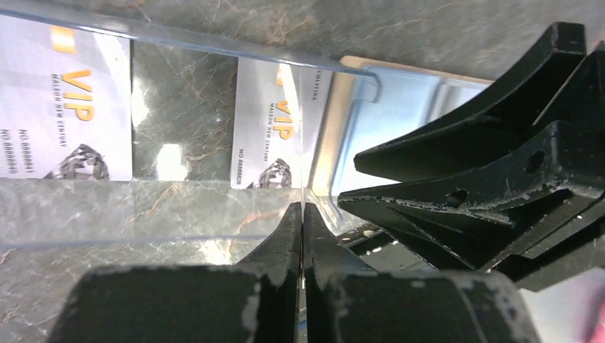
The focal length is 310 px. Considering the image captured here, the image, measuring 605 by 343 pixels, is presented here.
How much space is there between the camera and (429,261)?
0.546ft

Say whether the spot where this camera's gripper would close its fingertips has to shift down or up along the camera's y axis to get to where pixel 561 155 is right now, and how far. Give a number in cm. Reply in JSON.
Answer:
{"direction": "up", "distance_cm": 2.3}

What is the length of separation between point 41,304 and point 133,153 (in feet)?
0.429

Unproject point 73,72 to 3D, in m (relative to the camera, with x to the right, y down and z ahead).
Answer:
(-0.121, -0.052, 0.158)

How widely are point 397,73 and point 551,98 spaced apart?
0.109 metres

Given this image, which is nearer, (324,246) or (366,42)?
(324,246)

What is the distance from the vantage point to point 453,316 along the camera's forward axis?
0.100 ft

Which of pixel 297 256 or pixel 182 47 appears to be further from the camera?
pixel 182 47

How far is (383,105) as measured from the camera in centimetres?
22.4

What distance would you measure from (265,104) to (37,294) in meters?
0.200

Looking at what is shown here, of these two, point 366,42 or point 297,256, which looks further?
point 366,42

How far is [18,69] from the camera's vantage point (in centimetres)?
15.0

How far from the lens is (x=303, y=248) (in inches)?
3.71

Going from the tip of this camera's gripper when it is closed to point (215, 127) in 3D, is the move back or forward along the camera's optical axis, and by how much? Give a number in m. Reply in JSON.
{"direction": "forward", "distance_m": 0.046}

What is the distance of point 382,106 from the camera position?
22.4cm

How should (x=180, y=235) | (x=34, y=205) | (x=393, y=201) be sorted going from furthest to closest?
(x=180, y=235), (x=34, y=205), (x=393, y=201)

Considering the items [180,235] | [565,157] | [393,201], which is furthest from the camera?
[180,235]

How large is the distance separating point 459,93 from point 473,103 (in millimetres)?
104

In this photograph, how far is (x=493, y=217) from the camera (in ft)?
0.409

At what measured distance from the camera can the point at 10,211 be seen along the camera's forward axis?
7.01 inches

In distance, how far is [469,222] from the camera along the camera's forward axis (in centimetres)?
14.1

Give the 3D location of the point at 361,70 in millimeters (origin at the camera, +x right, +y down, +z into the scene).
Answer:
(36, -70, 210)

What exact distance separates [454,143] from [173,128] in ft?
0.520

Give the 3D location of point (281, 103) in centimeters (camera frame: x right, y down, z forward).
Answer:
(-1.7, -4.6, 20.2)

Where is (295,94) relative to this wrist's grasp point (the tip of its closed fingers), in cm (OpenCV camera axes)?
(-0.6, -7.0, 5.3)

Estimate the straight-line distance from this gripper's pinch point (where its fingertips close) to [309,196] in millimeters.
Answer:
95

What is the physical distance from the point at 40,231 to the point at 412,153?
22.8cm
